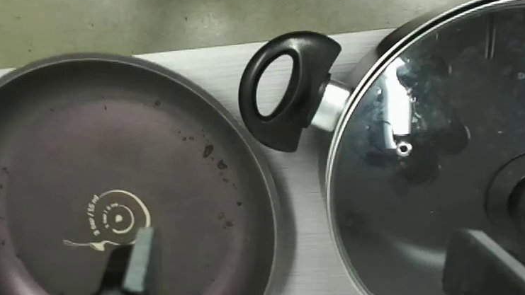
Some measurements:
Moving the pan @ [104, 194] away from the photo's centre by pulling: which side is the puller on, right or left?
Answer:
left
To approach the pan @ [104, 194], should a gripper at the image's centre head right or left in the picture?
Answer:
left
